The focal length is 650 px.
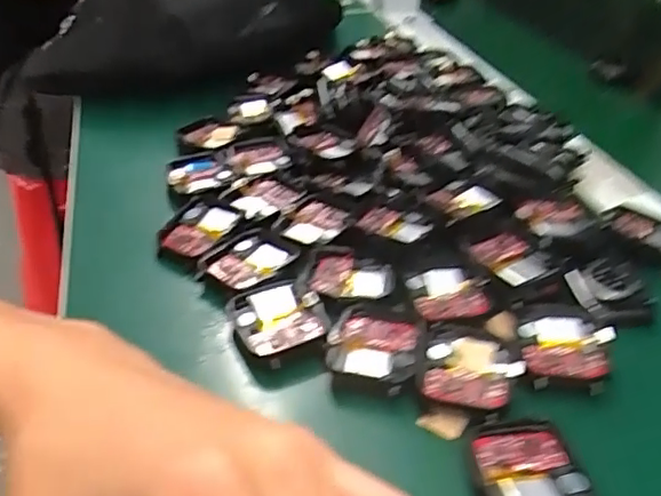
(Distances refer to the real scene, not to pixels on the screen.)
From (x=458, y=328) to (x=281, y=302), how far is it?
80 millimetres

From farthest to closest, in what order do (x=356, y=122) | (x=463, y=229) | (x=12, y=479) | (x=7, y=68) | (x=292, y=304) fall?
(x=7, y=68) → (x=356, y=122) → (x=463, y=229) → (x=292, y=304) → (x=12, y=479)

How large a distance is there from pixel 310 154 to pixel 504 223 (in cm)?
12.6

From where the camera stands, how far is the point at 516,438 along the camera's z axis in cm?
23.9

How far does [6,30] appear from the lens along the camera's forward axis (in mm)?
865

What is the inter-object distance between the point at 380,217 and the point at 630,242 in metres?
0.128

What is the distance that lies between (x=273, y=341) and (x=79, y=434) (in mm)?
114

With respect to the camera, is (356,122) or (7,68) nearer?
(356,122)

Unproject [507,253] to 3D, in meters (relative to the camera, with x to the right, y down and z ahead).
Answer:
(0.086, 0.002, 0.317)

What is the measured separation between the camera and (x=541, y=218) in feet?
1.112

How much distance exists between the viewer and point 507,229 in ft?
1.093

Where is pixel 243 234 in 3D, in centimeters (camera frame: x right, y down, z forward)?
(-4.6, -0.7, 34.2)

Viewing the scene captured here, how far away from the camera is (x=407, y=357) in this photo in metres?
0.274

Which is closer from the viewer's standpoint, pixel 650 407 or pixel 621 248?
pixel 650 407

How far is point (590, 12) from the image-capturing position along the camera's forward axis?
1601 millimetres

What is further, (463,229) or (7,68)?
(7,68)

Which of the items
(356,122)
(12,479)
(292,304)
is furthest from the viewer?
(356,122)

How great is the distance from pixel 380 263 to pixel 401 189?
0.057 meters

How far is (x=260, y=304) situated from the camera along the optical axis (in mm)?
299

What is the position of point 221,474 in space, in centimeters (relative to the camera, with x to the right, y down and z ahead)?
(-2.6, 5.4, 15.6)

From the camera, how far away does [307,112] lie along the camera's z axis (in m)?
0.446

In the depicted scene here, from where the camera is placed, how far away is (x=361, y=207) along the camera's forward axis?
352 mm

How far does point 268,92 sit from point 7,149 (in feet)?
2.223
